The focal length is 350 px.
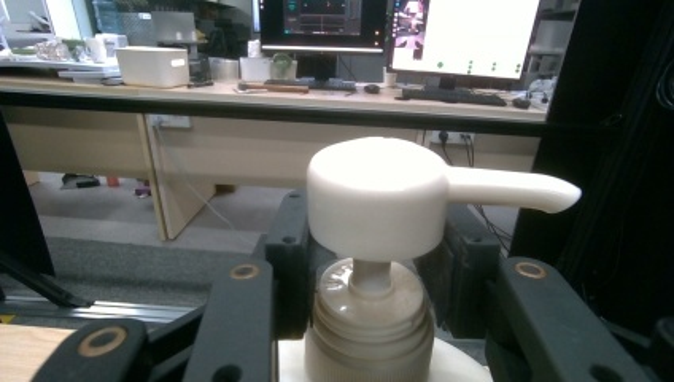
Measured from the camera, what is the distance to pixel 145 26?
14.244 feet

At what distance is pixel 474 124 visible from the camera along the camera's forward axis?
3.091ft

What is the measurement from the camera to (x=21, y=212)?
1.135 metres

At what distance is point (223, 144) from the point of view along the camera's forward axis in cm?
149.6

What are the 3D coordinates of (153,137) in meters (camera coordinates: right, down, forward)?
(-0.787, -0.230, 1.480)

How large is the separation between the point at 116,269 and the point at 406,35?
1.665 metres

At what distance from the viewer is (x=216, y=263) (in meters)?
1.590

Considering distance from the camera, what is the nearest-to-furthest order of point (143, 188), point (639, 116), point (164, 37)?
point (639, 116)
point (143, 188)
point (164, 37)

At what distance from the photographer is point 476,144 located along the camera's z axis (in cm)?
142.3

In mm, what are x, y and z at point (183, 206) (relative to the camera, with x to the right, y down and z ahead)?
(-786, 77, 1775)

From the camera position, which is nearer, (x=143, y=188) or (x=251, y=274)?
(x=251, y=274)

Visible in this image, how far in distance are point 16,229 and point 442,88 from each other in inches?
69.72

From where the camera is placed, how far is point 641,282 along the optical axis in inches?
39.39

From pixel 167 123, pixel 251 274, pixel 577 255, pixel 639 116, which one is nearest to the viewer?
pixel 251 274

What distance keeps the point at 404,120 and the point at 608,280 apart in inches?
33.35

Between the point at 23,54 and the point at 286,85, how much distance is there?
4.043ft

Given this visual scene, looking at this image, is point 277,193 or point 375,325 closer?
point 375,325

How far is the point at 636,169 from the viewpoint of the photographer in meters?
0.930

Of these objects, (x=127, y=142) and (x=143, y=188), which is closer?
(x=127, y=142)

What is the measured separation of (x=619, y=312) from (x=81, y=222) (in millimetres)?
2383

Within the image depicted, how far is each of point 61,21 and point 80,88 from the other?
3.946 m

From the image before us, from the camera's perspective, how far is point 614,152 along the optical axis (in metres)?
0.942

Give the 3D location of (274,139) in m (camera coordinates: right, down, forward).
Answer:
(-0.265, -0.221, 1.475)
